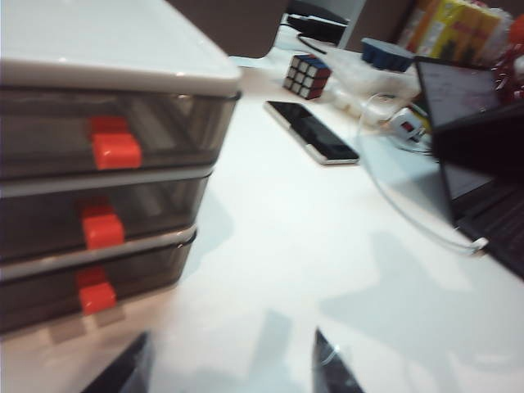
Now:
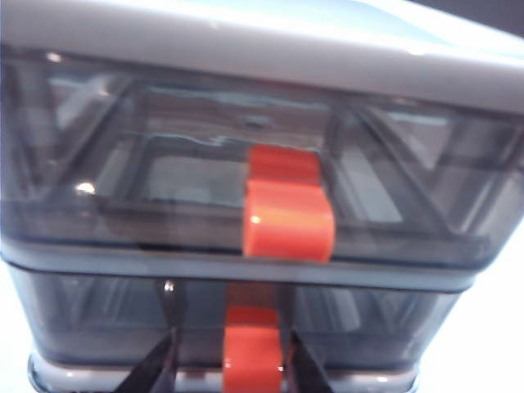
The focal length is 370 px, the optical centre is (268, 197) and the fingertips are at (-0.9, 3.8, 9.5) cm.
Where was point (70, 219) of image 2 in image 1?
out of view
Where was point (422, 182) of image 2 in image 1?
[184, 123]
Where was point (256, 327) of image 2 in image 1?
[102, 215]
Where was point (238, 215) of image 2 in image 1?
[85, 153]
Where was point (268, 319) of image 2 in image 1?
[110, 209]
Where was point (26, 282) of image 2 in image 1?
out of view
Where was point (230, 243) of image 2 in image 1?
[81, 168]
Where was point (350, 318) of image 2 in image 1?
[155, 208]
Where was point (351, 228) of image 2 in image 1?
[147, 153]
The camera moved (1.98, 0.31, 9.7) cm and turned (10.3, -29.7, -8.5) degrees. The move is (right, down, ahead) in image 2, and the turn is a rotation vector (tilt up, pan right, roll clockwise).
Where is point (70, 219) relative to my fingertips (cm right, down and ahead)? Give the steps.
Same point in image 1: out of view, so can't triangulate
Estimated depth ≈ 8.1 cm
Right of the camera = (x − centre x) × depth / focal length = (70 − 268) × 8.1 / 370 = -4.3 cm
Down from the camera = (y − centre y) × depth / focal length = (219 − 197) × 8.1 / 370 = 0.5 cm
Offset = (right, down, depth) − fingertips = (-4.3, 0.5, 8.1) − (-0.9, 3.8, 9.5) = (-3.4, -3.3, -1.4) cm
If I closed now, would that point be between the fingertips? no
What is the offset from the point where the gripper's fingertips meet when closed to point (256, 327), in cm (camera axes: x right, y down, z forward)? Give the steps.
Same point in image 1: (102, 215)
Lens distortion: small
Corrected for the turn = (102, 215) rotated by (-10.3, 29.7, 8.5) degrees = (297, 270)
Disparity in y = 270 − 327 = -57 px
Pixels from centre = 270 − 197 = 73 px
Depth = (focal length × move down − pixels from centre × move ahead) / disparity = (370 × 0.31 − 73 × 9.7) / (-57) = (114.7 − 708.1) / (-57) = -593.4 / (-57) = 10.4 cm
Right of the camera = (x − centre x) × depth / focal length = (256 − 268) × 10.4 / 370 = -0.3 cm
Down from the camera = (y − centre y) × depth / focal length = (327 − 197) × 10.4 / 370 = 3.7 cm
Offset = (right, down, depth) − fingertips = (-0.3, 3.7, 10.4) − (-0.9, 3.8, 9.5) = (0.6, -0.1, 0.9) cm
If I closed now, would that point be between the fingertips? maybe
